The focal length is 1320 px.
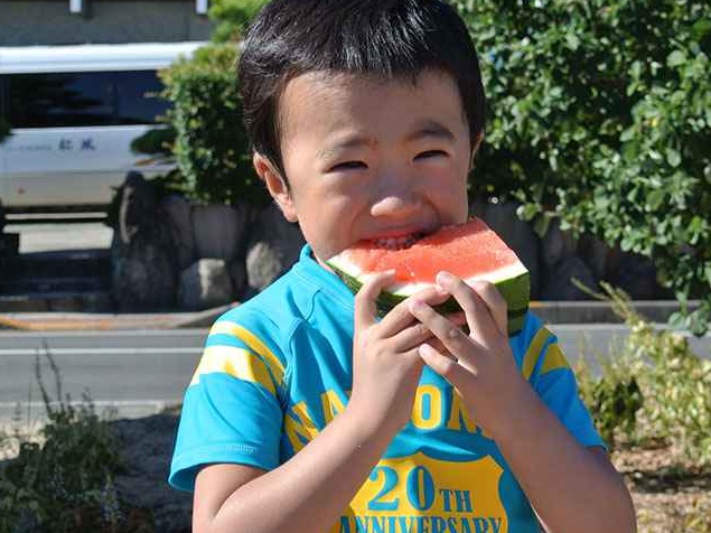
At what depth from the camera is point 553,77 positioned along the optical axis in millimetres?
6441

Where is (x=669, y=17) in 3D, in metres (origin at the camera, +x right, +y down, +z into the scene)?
(1.49, -1.19, 6.27)

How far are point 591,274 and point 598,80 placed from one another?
30.4 ft

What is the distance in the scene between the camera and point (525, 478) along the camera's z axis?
164cm

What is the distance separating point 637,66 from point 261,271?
385 inches

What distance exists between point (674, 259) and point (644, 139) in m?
0.65

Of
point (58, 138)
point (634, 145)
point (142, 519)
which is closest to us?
point (142, 519)

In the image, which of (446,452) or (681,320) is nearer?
(446,452)

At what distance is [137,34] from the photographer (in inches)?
1157

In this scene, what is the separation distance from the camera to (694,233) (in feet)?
18.6

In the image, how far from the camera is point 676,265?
6.01 metres

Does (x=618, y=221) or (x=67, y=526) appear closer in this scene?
(x=67, y=526)

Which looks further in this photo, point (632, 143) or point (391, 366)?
point (632, 143)

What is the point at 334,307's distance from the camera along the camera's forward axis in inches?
70.9

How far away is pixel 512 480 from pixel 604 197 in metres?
4.49

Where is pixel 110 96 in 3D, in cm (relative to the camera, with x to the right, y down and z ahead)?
(-380, -263, 2049)

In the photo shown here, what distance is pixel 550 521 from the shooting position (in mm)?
1665

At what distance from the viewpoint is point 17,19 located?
2927cm

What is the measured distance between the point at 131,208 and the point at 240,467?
14.2m

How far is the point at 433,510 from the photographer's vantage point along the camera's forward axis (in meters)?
1.70

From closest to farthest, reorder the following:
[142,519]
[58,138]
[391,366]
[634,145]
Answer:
[391,366] → [142,519] → [634,145] → [58,138]

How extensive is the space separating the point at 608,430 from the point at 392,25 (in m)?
4.54

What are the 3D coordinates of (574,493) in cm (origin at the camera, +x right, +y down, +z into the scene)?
(27, 28, 164)
